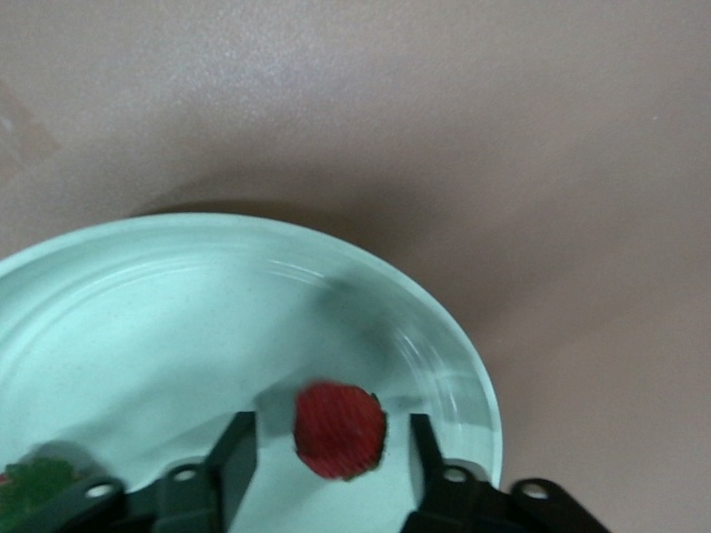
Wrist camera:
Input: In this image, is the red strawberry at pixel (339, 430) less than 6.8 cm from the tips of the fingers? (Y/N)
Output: Y.
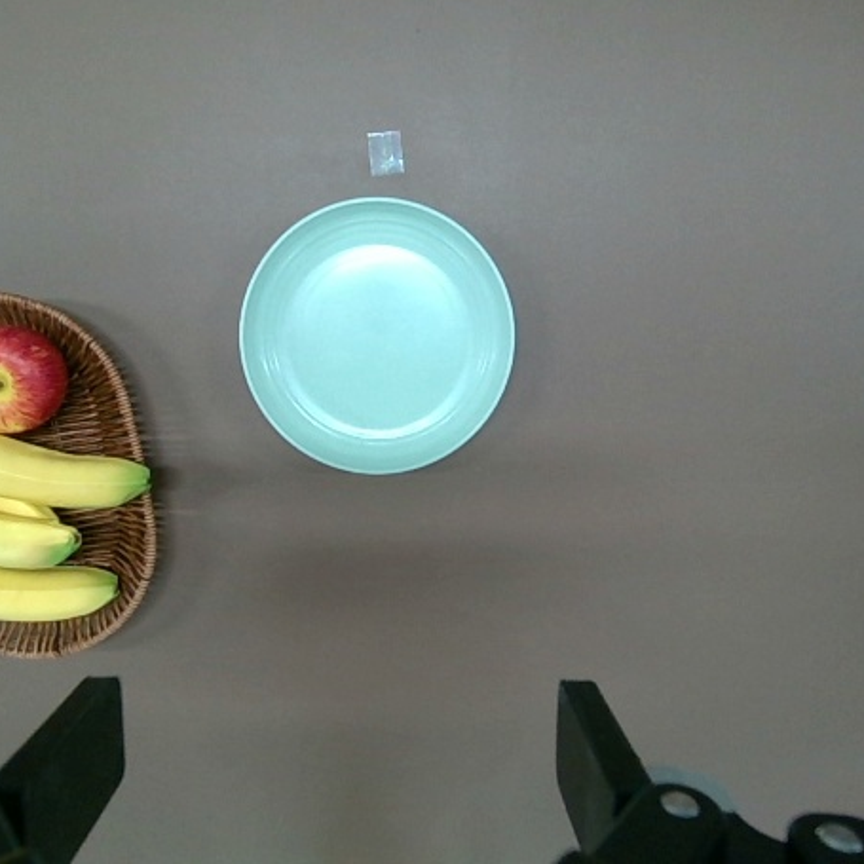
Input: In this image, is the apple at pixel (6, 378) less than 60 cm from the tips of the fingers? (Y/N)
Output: Y.
